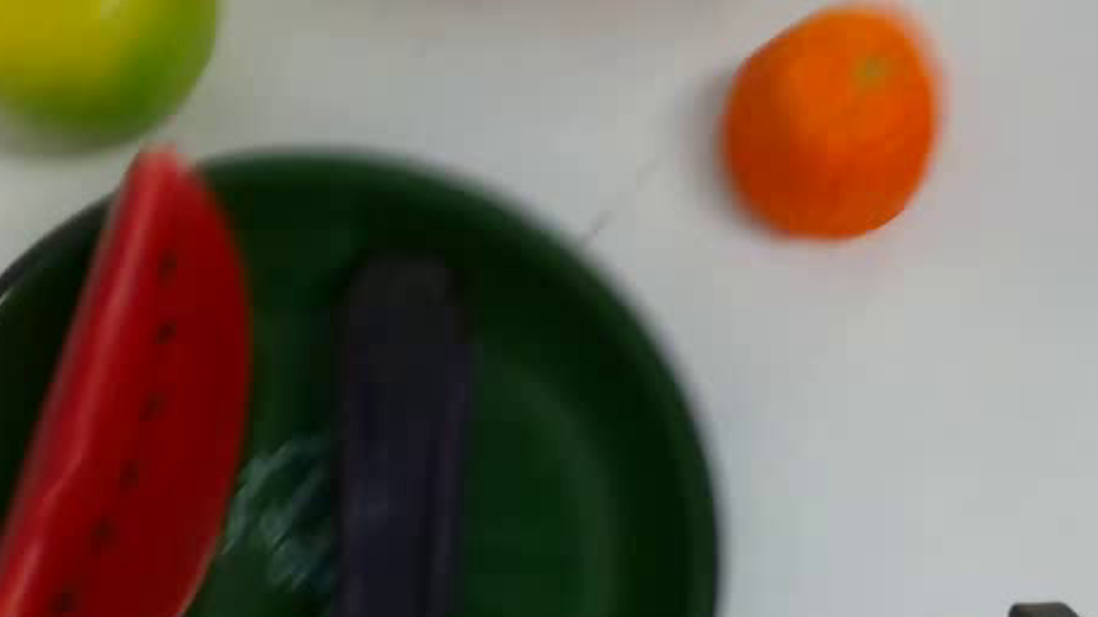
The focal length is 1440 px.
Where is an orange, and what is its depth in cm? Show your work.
Pixel: (831, 120)
Opposite edges: (830, 8), (830, 240)
Apparent span = 240 - 8 = 232 px
True span ≈ 6.3 cm
Distance from the camera = focal length * true span / apparent span = 1440 * 6.3 / 232 = 39.1 cm
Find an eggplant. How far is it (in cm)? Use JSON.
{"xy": [403, 522], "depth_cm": 37.9}
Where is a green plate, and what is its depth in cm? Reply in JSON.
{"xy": [604, 522], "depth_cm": 40.3}
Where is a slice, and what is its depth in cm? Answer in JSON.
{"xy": [125, 462], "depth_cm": 34.5}
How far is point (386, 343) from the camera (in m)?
0.392
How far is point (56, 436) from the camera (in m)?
0.334
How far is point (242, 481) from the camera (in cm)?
40.5
